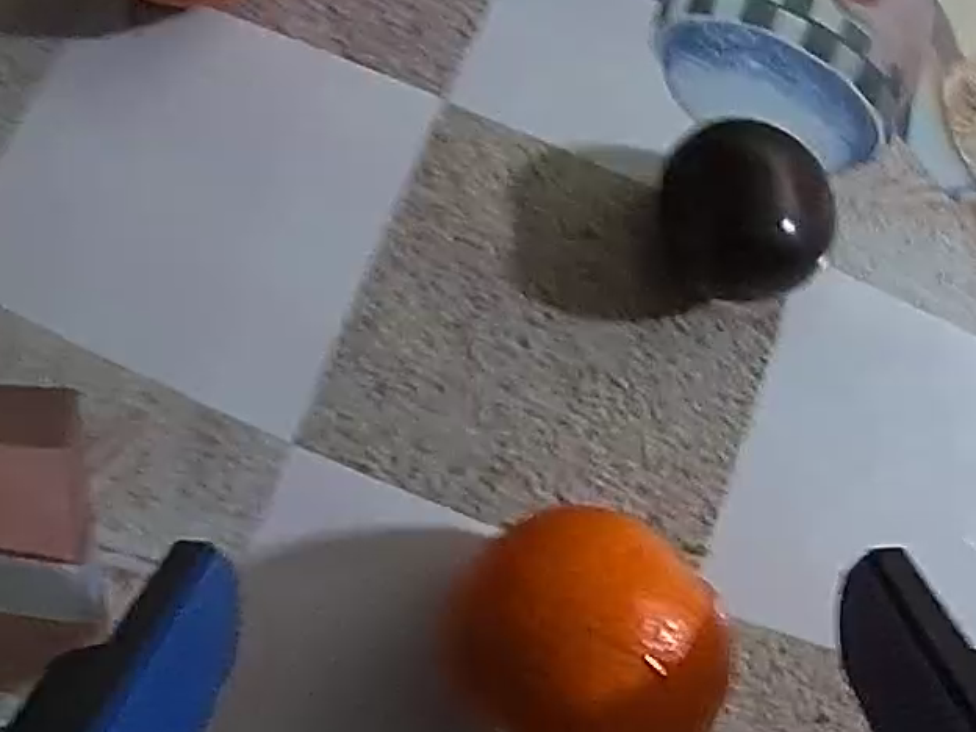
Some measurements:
Question: If things can only be pushed leftward in the camera's view, which of the orange at (588, 668) or the dark plum should be pushed to widen the gap between them?
Answer: the orange

Question: A list of the two items meant to run from right to left was accidentally written left to right. Which item heads that mistaken list, the dark plum or the orange at (588, 668)?
Answer: the orange

